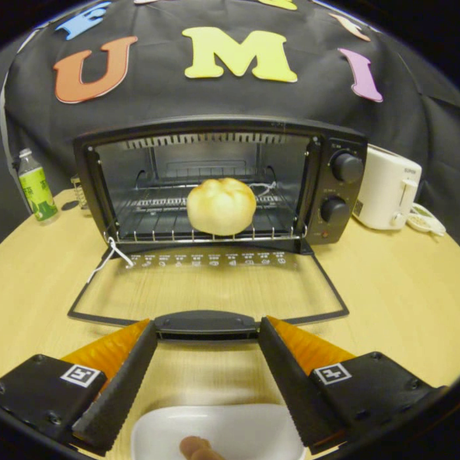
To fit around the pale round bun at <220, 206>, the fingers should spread 3 inches.
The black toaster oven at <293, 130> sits 7 inches from the camera.
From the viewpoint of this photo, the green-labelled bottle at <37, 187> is 13 inches away.
